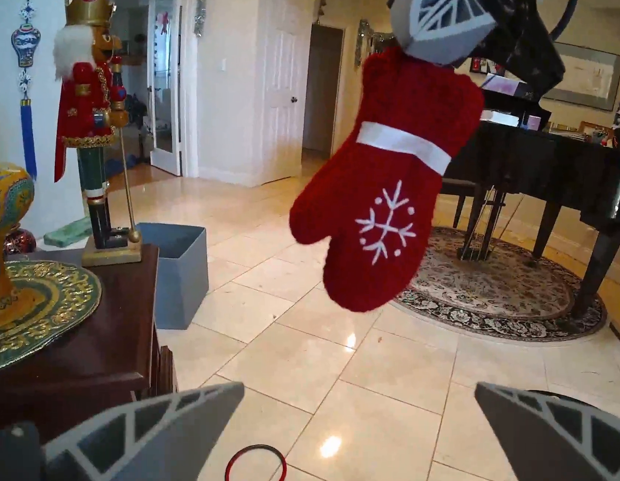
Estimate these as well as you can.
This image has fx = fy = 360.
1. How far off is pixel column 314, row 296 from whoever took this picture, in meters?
1.83
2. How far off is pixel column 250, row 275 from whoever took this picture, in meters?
2.00
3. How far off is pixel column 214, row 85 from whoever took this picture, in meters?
3.60
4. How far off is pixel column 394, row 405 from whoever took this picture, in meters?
1.15
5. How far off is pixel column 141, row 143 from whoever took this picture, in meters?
4.54
